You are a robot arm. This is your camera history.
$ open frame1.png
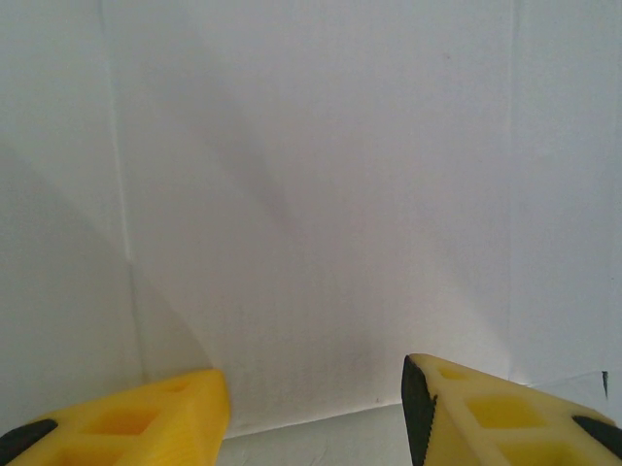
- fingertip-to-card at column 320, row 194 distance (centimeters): 4.5
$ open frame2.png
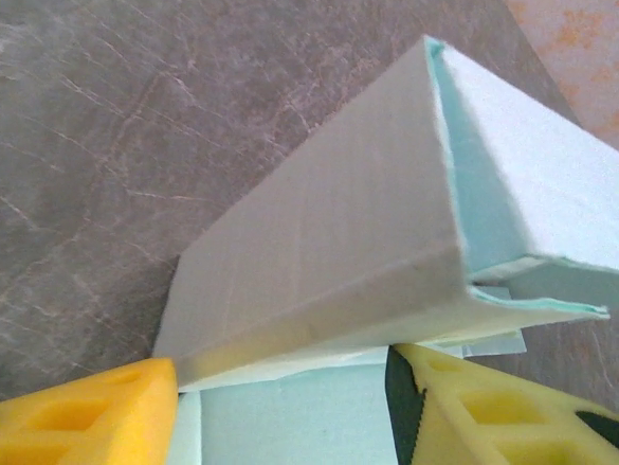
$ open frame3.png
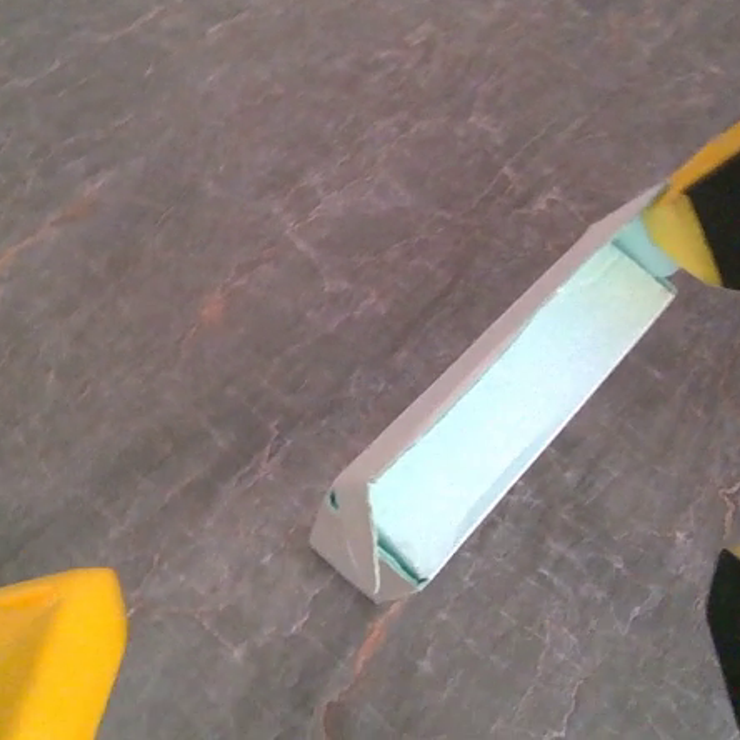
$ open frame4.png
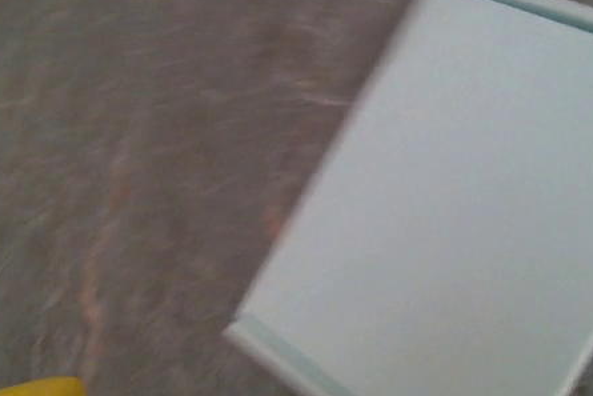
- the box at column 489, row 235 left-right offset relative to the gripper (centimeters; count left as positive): -4.5
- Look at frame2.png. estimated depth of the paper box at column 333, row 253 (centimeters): 7.0
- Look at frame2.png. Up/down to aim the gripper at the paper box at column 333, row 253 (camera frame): up
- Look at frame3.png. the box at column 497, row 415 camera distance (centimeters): 21.3
